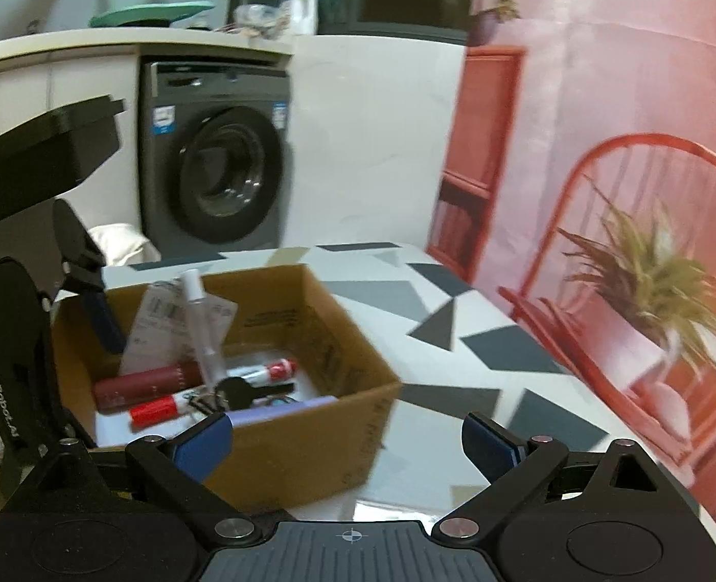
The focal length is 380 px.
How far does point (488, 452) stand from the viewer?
104mm

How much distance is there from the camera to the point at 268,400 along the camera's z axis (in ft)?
0.974

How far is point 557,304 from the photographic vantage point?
55.3 cm

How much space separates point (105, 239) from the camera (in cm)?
86.9

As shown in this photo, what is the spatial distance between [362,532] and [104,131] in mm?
187

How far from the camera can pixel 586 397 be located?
387 mm

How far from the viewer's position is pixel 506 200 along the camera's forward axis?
638 mm

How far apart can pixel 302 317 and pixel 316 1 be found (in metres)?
1.547

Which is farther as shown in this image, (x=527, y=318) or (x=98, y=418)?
(x=527, y=318)

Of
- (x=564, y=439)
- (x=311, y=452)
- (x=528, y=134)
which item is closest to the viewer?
(x=311, y=452)

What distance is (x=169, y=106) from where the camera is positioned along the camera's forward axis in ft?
3.074

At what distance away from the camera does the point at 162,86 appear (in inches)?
35.00

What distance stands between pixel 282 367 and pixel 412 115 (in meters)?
1.115

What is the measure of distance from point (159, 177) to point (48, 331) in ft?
3.410

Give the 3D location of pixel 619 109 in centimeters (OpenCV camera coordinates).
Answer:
(36.0, -26.1, 39.5)

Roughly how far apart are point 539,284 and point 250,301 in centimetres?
48.3

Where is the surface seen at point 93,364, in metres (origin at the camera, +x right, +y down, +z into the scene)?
(-0.213, 0.055, 0.251)

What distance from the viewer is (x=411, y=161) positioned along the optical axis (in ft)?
4.075

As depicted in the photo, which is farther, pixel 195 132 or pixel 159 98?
pixel 195 132

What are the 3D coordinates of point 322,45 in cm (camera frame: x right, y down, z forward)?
(-12.8, -94.0, 123.9)

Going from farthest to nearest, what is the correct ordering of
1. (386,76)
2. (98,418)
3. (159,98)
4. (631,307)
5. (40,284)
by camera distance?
(386,76) > (159,98) > (631,307) > (98,418) > (40,284)

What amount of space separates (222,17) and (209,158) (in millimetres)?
830

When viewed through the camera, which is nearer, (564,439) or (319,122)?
(564,439)
